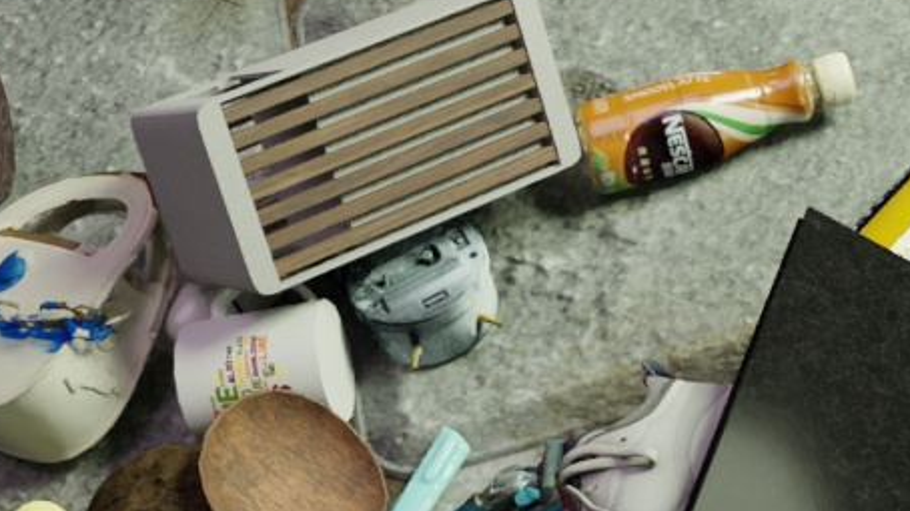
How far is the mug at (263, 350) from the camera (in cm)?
111.6
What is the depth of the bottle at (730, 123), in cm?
113.3
